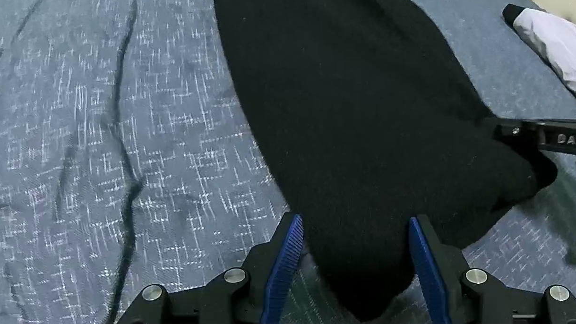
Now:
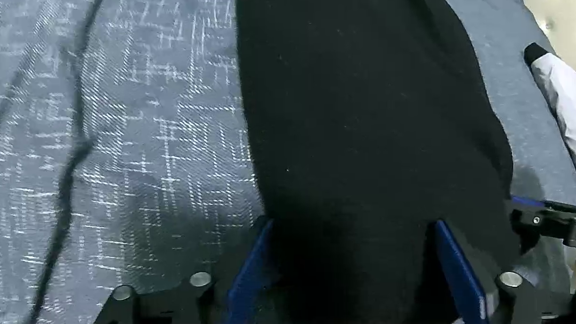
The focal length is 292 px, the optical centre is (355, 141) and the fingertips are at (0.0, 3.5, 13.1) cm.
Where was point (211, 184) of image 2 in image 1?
[237, 190]
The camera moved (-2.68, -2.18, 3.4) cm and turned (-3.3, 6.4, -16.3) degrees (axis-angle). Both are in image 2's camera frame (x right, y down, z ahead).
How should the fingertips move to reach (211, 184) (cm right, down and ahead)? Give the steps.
In image 1: (237, 190)
Lens distortion: large, but it has little effect on this depth
Corrected for the turn = (237, 190) rotated by (3.3, -6.4, 16.3) degrees = (191, 134)
Shift in y = 134 - 184 = -50 px
Pixels from centre = 134 - 141 = -7 px
Depth = (focal length · move down - pixels from centre · move ahead) / shift = (292 · (-2.18) - (-7) · 3.4) / (-50) = (-636.56 - (-23.8)) / (-50) = -612.76 / (-50) = 12.3 cm
Right of the camera ≈ -6.7 cm
Down from the camera ≈ 2.0 cm
Offset = (right, down, depth) - fingertips = (-6.7, 2.0, 12.3) - (0.0, 3.5, 13.1) = (-6.7, -1.5, -0.8) cm
Between the fingers? no
